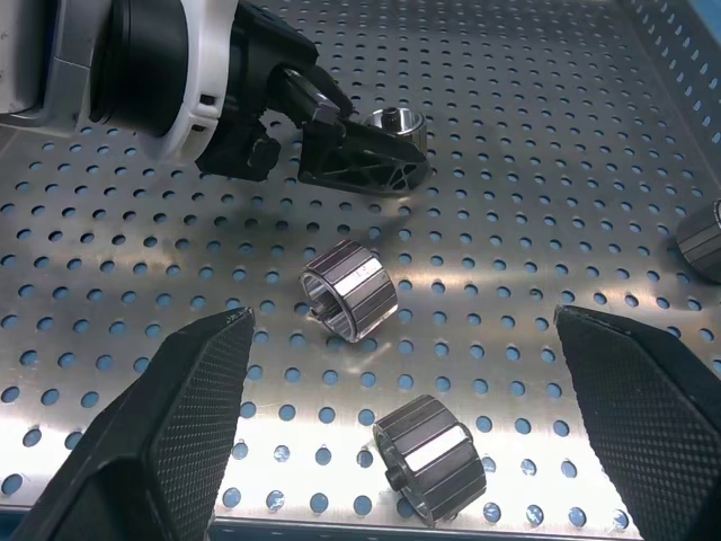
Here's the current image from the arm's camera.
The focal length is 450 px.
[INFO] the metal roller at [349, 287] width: 37 mm
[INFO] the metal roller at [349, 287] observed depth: 181 mm
